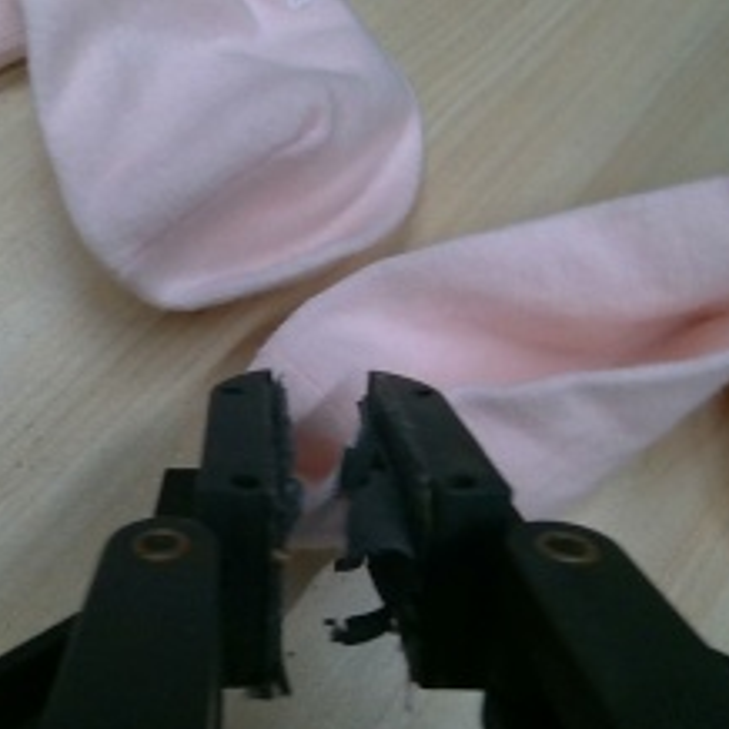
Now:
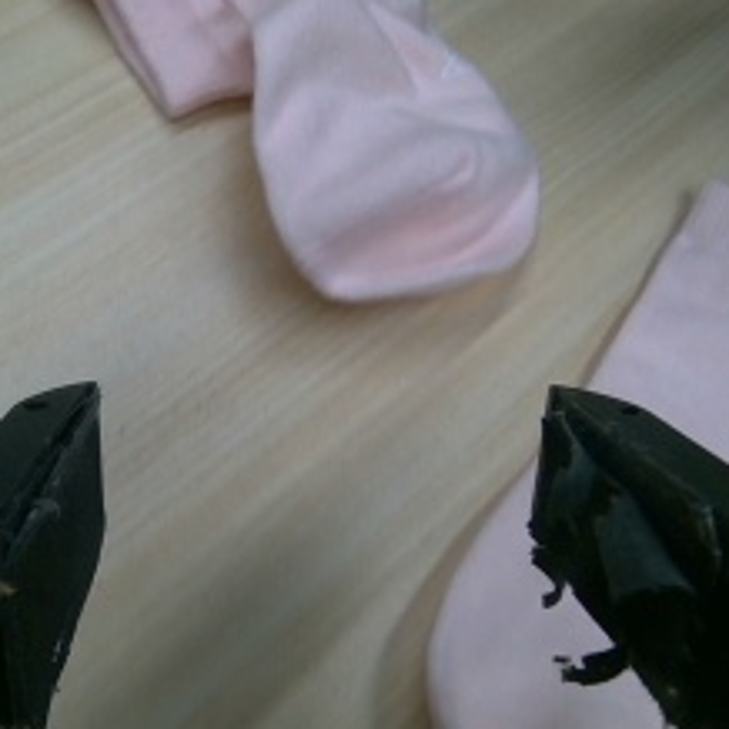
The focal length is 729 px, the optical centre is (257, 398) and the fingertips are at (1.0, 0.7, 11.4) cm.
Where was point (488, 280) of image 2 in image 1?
[361, 258]
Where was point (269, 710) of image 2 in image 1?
out of view
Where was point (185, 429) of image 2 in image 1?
[4, 493]
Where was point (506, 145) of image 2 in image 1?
[372, 85]
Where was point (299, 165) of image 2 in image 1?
[101, 146]
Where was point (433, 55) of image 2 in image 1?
out of view
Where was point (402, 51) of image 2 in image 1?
out of view
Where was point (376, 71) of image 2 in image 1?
[201, 6]
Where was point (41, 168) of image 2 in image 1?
out of view
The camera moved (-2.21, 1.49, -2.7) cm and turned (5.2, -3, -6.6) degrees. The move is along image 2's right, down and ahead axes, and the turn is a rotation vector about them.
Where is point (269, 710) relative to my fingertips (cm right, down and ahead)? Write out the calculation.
Same point in image 1: out of view, so can't triangulate
Estimated depth: about 12.6 cm
Right of the camera = (x - centre x) * depth / focal length = (269 - 257) * 12.6 / 729 = 0.2 cm
Down from the camera = (y - centre y) * depth / focal length = (710 - 398) * 12.6 / 729 = 5.4 cm
From the fingertips = (right, down, depth) - fingertips = (0.2, 5.4, 12.6) - (1.0, 0.7, 11.4) = (-0.8, 4.7, 1.2) cm
Between the fingers? no
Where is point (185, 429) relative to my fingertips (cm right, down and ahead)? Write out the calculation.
Same point in image 1: (4, 493)
Lens distortion: small
Corrected for the turn = (4, 493) rotated by (-5.2, 3, 6.6) degrees = (30, 531)
Disparity in x = 30 - 185 = -155 px
Pixels from centre = 30 - 257 = -227 px
Depth = (focal length * move right - pixels from centre * move ahead) / disparity = (729 * (-2.21) - (-227) * (-2.7)) / (-155) = (-1611.09 - 612.9) / (-155) = -2223.99 / (-155) = 14.3 cm
Right of the camera = (x - centre x) * depth / focal length = (185 - 257) * 14.3 / 729 = -1.4 cm
Down from the camera = (y - centre y) * depth / focal length = (429 - 398) * 14.3 / 729 = 0.6 cm
From the fingertips = (right, down, depth) - fingertips = (-1.4, 0.6, 14.3) - (1.0, 0.7, 11.4) = (-2.4, -0.1, 2.9) cm
Between the fingers? no
